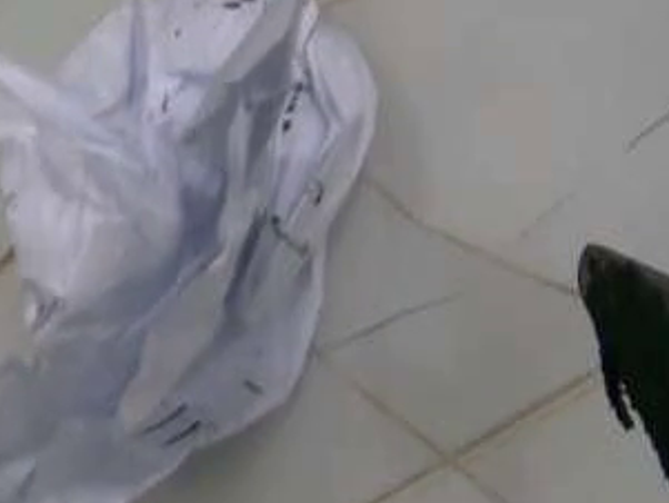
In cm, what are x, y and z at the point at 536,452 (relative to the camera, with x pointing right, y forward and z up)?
(4.3, 16.9, -3.3)

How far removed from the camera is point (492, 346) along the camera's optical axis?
0.181 meters

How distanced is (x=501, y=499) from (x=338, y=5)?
12.7 cm

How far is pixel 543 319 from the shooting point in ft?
0.596

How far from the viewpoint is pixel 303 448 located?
0.178 meters

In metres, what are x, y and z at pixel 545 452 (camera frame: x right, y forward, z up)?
(0.045, 0.169, -0.033)

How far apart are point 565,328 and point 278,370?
0.067 meters

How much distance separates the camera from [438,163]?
205 millimetres

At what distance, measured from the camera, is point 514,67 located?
21.3cm

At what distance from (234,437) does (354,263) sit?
4.7 cm

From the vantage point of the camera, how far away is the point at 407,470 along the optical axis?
0.172 metres

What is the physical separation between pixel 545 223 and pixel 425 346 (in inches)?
1.50

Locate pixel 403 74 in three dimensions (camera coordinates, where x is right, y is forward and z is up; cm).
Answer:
(1.9, 21.9, 3.9)

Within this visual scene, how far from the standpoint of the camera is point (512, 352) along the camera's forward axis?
0.179 meters

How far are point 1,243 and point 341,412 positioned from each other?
0.121 metres

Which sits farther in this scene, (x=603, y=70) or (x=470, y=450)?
(x=603, y=70)

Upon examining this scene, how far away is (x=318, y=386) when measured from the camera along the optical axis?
184mm

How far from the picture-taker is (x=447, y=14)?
226 millimetres

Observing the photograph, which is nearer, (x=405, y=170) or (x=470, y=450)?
(x=470, y=450)

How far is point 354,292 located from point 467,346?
0.030m
